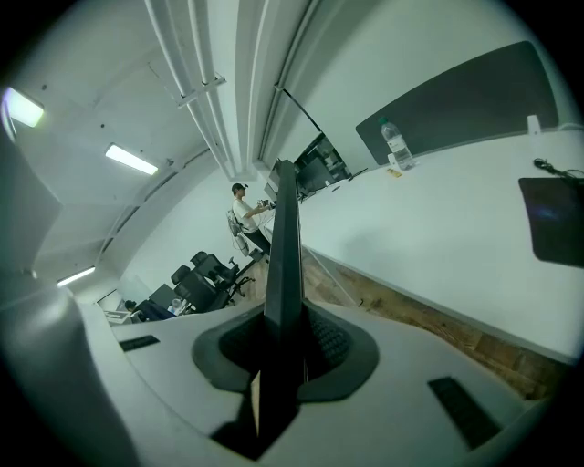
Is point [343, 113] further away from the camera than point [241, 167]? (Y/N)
N
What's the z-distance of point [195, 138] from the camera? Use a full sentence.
From the viewpoint of this photo, point [195, 138] is 274 centimeters away.
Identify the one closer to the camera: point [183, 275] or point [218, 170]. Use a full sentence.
Of point [183, 275] and point [218, 170], the camera is closer to point [183, 275].
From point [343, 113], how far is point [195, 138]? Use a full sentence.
Measured point to point, point [343, 113] and point [195, 138] are 378 centimeters apart.
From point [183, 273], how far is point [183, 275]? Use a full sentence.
Measured point to point, point [183, 273] and point [183, 275] are 5 centimeters apart.
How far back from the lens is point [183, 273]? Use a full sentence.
In camera coordinates, point [183, 273] has a depth of 189 centimeters.
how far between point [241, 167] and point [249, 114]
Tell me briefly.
Straight-line distance, point [241, 167] to point [249, 114]: 197 centimeters.
